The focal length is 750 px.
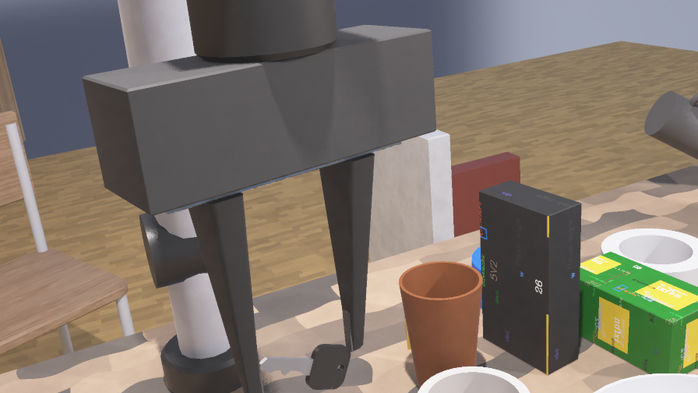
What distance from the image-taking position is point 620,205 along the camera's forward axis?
1.067 metres

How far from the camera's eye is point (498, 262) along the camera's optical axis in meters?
0.721

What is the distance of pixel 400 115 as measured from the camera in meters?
0.340

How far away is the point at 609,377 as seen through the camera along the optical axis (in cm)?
69.3

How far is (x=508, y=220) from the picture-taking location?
69.3 centimetres

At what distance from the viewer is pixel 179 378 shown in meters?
0.712

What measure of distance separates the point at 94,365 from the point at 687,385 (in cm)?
57.4

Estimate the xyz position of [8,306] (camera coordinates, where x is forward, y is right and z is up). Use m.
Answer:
(1.755, -0.798, -0.259)

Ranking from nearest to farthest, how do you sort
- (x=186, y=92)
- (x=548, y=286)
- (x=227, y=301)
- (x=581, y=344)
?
(x=186, y=92) < (x=227, y=301) < (x=548, y=286) < (x=581, y=344)

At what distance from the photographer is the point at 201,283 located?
695 millimetres

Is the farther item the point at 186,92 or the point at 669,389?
the point at 669,389

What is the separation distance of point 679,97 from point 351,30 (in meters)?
0.817

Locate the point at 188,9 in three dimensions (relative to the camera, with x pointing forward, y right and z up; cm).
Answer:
(30.3, -6.5, 7.6)

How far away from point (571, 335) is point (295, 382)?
0.881 feet

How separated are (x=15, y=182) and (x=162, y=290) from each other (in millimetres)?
929

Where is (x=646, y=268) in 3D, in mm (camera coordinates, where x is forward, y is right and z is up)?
(750, 299, -72)

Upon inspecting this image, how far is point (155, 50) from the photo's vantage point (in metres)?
0.577

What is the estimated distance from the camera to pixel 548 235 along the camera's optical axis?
0.653 m

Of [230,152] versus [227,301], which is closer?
[230,152]

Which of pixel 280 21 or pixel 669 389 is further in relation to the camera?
pixel 669 389

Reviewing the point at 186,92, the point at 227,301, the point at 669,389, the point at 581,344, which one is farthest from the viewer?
the point at 581,344

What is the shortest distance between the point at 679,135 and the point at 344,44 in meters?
0.853

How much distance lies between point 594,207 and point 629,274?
33.9 cm
